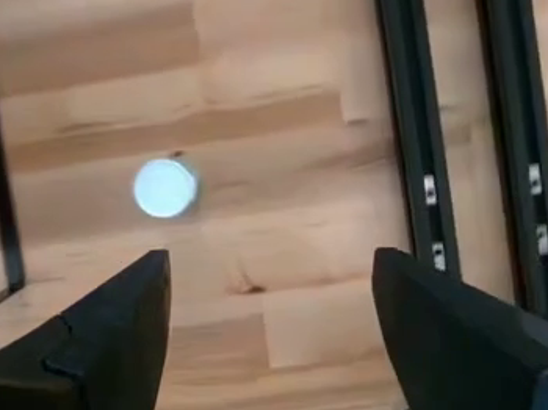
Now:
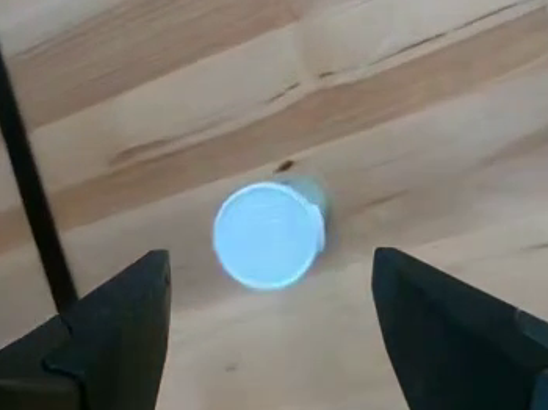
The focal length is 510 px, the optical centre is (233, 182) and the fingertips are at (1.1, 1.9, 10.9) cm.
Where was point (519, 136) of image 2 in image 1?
[313, 160]
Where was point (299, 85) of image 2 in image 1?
[194, 105]
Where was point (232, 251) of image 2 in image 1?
[144, 194]
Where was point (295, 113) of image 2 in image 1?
[188, 122]
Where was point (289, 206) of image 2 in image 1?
[179, 175]
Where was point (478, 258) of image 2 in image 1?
[280, 227]
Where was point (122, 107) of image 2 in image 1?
[73, 95]
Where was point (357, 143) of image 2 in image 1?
[224, 147]
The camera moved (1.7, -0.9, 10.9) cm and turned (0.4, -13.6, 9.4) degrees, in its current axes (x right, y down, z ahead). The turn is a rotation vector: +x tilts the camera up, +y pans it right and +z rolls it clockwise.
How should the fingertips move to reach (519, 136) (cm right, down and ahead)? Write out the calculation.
Match in image 1: (313, 160)
Lens distortion: small
Without the rotation = (313, 160) rotated by (-0.4, 13.6, -9.4) degrees = (439, 138)
Disparity in x = 439 − 519 = -80 px
Pixels from centre = 439 − 233 = 206 px
Depth = (focal length × move right − pixels from centre × move ahead) / disparity = (510 × 1.7 − 206 × 10.9) / (-80) = (867 − 2245.4) / (-80) = -1378.4 / (-80) = 17.2 cm
Right of the camera = (x − centre x) × depth / focal length = (519 − 233) × 17.2 / 510 = 9.6 cm
Down from the camera = (y − centre y) × depth / focal length = (136 − 182) × 17.2 / 510 = -1.6 cm
Offset = (right, down, depth) − fingertips = (9.6, -1.6, 17.2) − (1.1, 1.9, 10.9) = (8.5, -3.5, 6.3) cm
Is that point where the fingertips would close? no
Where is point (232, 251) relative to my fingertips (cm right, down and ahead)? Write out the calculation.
Match in image 1: (144, 194)
Lens distortion: small
Without the rotation = (144, 194) rotated by (-0.4, 13.6, -9.4) degrees = (269, 202)
Disparity in y = 202 − 251 = -49 px
Pixels from centre = 202 − 182 = 20 px
Depth = (focal length × move down − pixels from centre × move ahead) / disparity = (510 × (-0.9) − 20 × 10.9) / (-49) = (-459 − 218) / (-49) = -677 / (-49) = 13.8 cm
Right of the camera = (x − centre x) × depth / focal length = (232 − 233) × 13.8 / 510 = 0.0 cm
Down from the camera = (y − centre y) × depth / focal length = (251 − 182) × 13.8 / 510 = 1.9 cm
Offset = (right, down, depth) − fingertips = (0.0, 1.9, 13.8) − (1.1, 1.9, 10.9) = (-1.1, 0.0, 2.9) cm
Is that point where the fingertips would close? no
